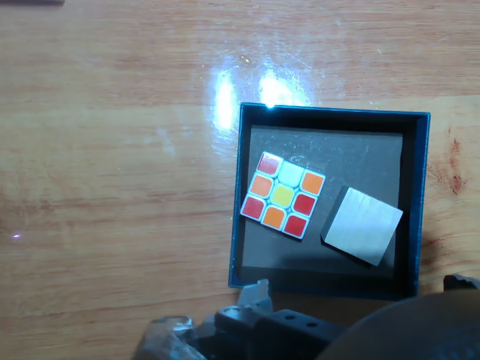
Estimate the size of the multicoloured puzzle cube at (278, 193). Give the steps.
Physical size ≈ 5.4 cm
Edges: (251, 182), (313, 208)
Size in the image = sqrt((313 - 251)^2 + (208 - 182)^2) = 67 px
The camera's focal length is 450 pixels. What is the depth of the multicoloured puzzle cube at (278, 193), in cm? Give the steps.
Depth = focal length * physical size / size in the image = 450 * 5.4 / 67 = 36.3 cm
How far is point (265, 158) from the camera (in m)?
0.366
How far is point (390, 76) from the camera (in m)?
0.424
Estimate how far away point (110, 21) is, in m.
0.424
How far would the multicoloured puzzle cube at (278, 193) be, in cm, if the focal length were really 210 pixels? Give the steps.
Depth = focal length * physical size / size in the image = 210 * 5.4 / 67 = 16.9 cm
